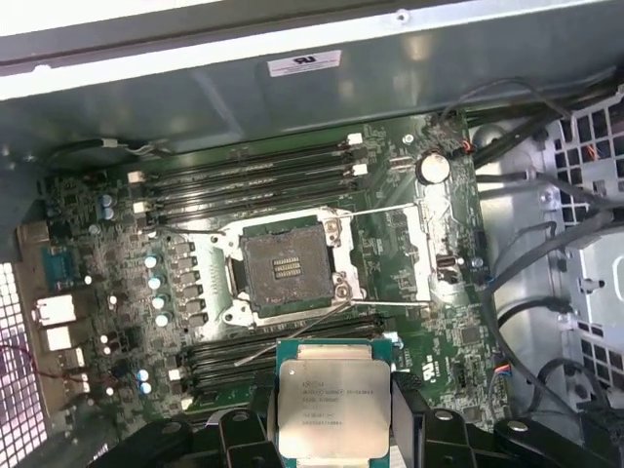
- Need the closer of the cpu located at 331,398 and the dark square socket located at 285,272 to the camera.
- the cpu
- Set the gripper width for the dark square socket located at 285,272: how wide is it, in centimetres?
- 5.9 cm
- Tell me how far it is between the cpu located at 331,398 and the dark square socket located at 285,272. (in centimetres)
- 13.7 cm
